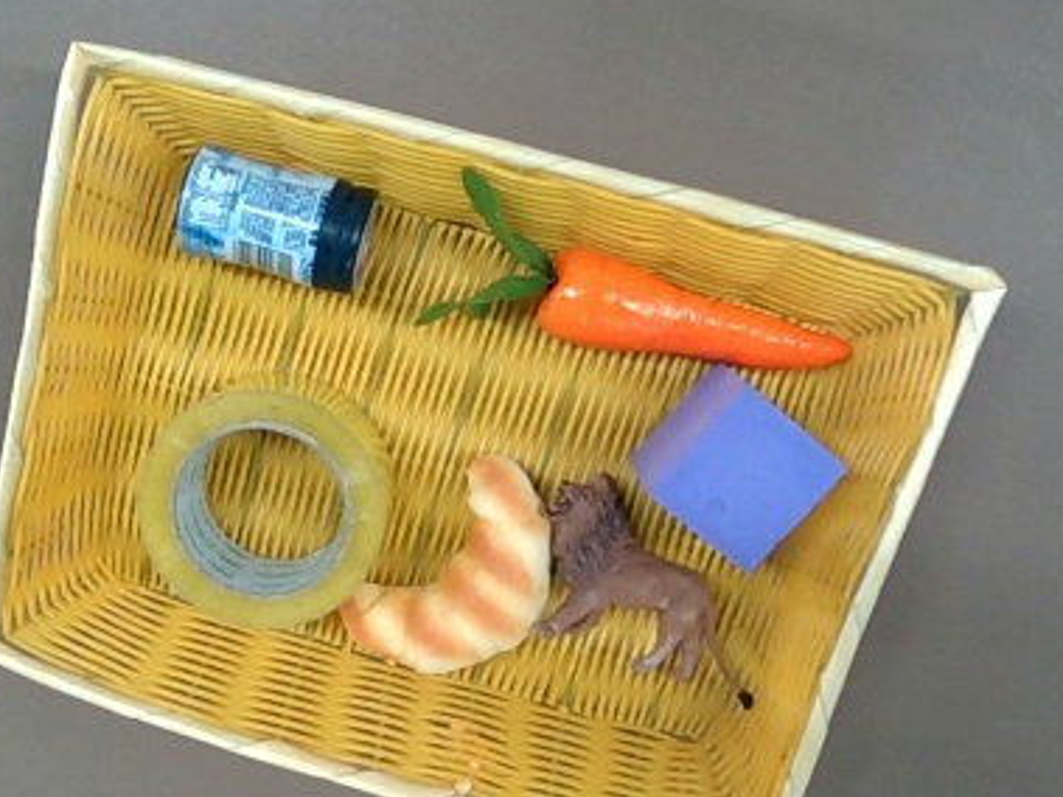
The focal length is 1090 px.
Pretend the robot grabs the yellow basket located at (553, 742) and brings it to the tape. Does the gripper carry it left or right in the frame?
left
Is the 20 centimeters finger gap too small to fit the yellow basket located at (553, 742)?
yes
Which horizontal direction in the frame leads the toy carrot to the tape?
left
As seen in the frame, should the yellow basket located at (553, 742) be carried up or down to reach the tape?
up
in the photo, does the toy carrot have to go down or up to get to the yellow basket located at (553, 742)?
down
